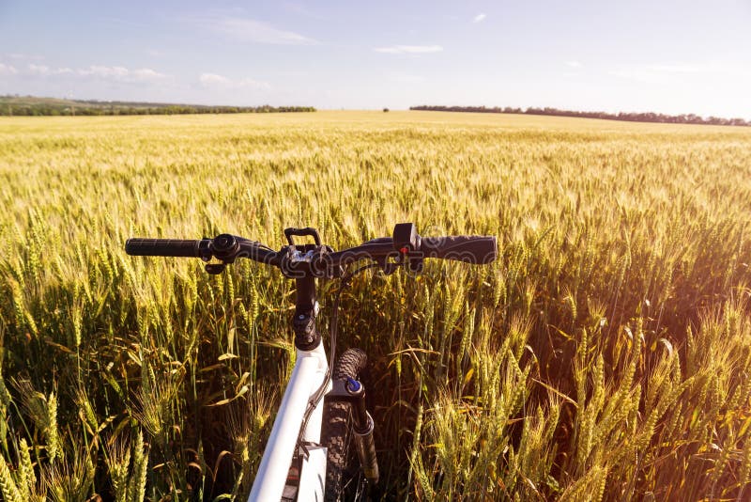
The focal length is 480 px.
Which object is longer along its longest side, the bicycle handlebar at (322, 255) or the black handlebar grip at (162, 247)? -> bicycle handlebar
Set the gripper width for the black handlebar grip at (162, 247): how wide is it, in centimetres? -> 3.1
